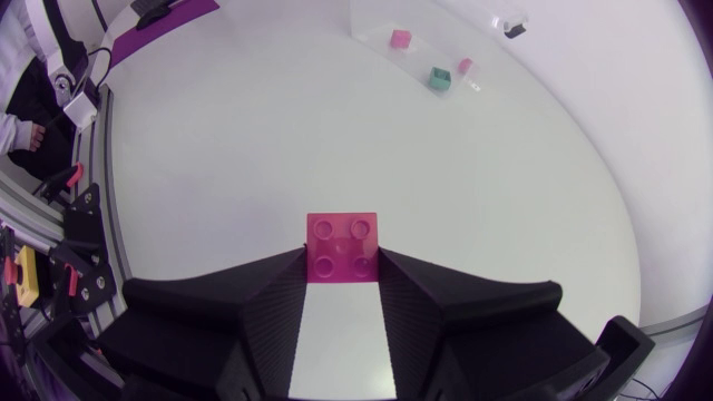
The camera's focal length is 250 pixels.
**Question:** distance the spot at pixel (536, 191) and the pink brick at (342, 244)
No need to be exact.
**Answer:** ~36 cm

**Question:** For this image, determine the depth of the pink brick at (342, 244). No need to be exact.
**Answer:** Around 11 cm.

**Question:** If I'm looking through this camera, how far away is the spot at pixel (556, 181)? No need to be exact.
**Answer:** Somewhere near 33 cm.

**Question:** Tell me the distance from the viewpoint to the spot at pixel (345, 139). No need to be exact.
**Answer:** 32 cm.

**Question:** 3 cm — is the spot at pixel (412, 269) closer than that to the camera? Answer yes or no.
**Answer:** no

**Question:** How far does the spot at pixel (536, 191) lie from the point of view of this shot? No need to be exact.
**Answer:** Maybe 32 cm.

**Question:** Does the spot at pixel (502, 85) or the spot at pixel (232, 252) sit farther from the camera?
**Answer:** The spot at pixel (502, 85).

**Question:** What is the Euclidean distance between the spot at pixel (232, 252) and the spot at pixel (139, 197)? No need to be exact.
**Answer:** About 17 cm.

